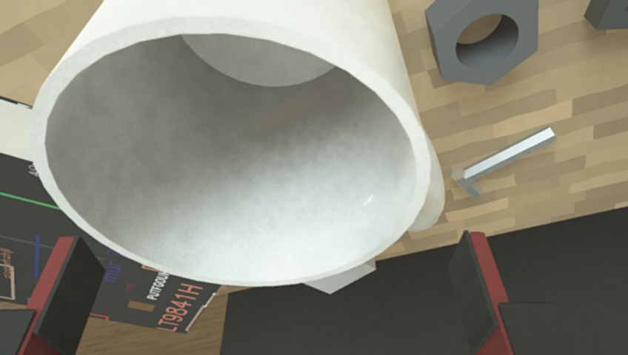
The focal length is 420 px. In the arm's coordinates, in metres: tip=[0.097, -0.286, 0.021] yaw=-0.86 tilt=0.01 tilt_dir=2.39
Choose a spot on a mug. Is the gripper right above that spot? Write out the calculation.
Mug: at (238, 137)
Spot straight below the gripper: (287, 67)
Gap right in the image ≈ -0.019 m
Gap up in the image ≈ -0.009 m
Image right, in the arm's axes = (cos(yaw), sin(yaw)) = (cos(-0.86), sin(-0.86)) = (0.652, -0.758)
Image up, in the arm's axes = (-sin(yaw), cos(yaw)) = (0.758, 0.652)
Move = gap right * image right + gap up * image up = -0.019 * (0.652, -0.758) + (-0.009) * (0.758, 0.652) = (-0.019, 0.009) m
New position = tip + move = (0.097, -0.286) + (-0.019, 0.009) = (0.078, -0.277) m
Length of the move = sqrt((-0.019)^2 + 0.009^2) = 0.021 m
Lined up (within 0.02 m)? 0.021 >= 0.02, so no
